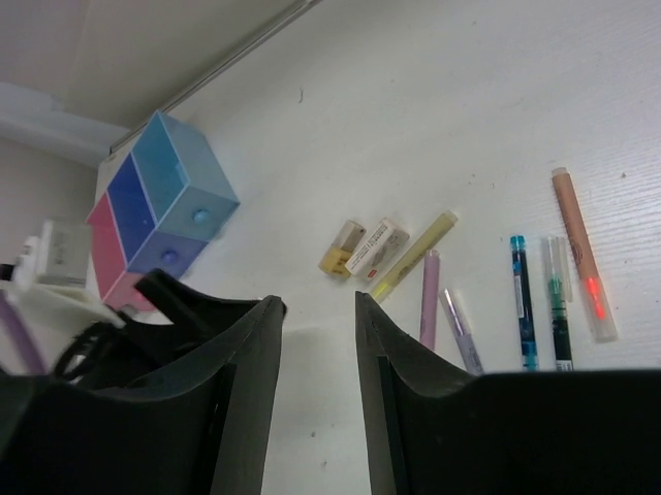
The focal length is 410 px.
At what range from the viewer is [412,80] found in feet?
1.270

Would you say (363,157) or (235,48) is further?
(235,48)

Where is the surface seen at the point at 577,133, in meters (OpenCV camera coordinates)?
(0.176, -0.084, 0.289)

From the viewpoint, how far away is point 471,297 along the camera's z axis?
0.312m

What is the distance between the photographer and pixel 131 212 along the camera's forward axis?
588mm

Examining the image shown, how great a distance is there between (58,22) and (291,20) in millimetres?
343

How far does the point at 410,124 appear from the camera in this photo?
0.379 meters

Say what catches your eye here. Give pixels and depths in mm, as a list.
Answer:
- pens (524, 299): 283 mm

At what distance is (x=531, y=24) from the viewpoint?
0.327 meters

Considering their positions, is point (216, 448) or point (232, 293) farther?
point (232, 293)

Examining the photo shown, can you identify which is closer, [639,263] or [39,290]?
[39,290]

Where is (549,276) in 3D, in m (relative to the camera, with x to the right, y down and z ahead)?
(0.149, 0.018, 0.278)

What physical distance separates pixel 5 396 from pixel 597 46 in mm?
376

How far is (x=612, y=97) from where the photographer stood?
0.280 meters

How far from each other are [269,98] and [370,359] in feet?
1.606

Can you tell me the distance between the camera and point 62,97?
29.23 inches

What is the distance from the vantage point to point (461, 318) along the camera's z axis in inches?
12.28

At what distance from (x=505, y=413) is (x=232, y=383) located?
0.056m
